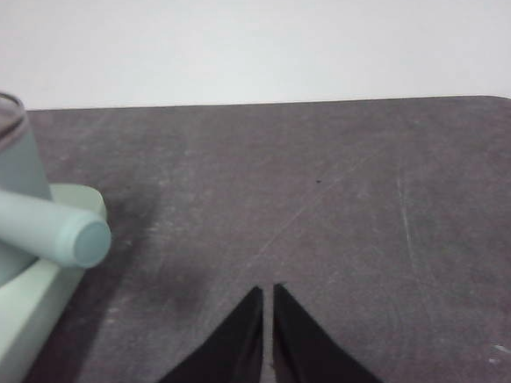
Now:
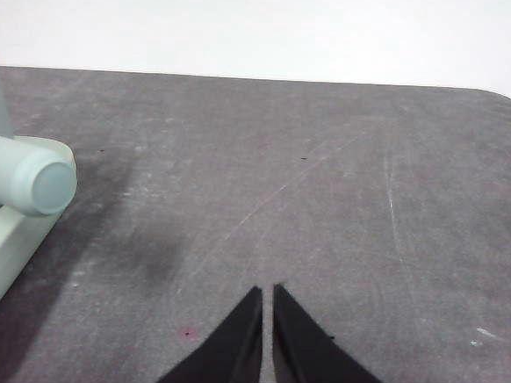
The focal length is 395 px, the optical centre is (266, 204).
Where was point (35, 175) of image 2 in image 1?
[75, 234]
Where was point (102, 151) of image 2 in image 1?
[127, 188]
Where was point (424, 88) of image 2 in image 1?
[435, 99]
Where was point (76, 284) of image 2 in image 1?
[112, 320]
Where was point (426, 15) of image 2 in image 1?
[430, 29]
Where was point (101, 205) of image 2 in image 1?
[130, 242]
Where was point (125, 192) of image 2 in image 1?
[152, 228]
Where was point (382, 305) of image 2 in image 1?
[400, 327]
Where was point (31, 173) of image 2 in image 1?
[71, 233]
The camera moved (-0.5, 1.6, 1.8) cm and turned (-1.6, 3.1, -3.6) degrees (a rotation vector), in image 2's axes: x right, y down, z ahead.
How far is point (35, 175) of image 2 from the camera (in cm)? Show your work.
In image 1: (75, 234)
Lens distortion: small
With the camera's turn undone = (75, 234) rotated by (1.6, -3.1, 3.6) degrees = (47, 211)
Parallax in y = 211 - 175 = 36 px
Pixels from centre = 211 - 204 = 7 px
Depth = (focal length * move down - pixels from centre * move ahead) / parallax = (395 * 1.6 - 7 * 1.8) / 36 = (632 - 12.6) / 36 = 619.4 / 36 = 17.2 cm
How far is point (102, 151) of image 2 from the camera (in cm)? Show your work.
In image 1: (127, 188)
Lens distortion: small
With the camera's turn undone = (127, 188) rotated by (1.6, -3.1, 3.6) degrees = (104, 167)
Parallax in y = 167 - 151 = 16 px
Pixels from centre = 167 - 204 = -37 px
Depth = (focal length * move down - pixels from centre * move ahead) / parallax = (395 * 1.6 - (-37) * 1.8) / 16 = (632 - (-66.6)) / 16 = 698.6 / 16 = 43.7 cm
